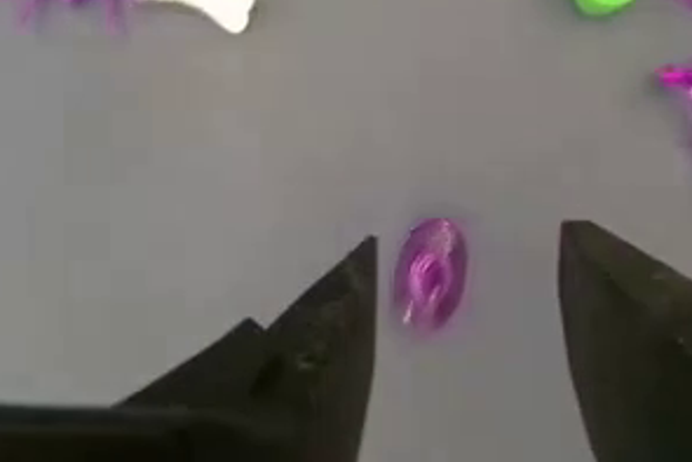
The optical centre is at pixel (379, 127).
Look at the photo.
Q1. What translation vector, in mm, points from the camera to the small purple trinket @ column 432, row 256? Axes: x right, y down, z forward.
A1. 11, 26, 153

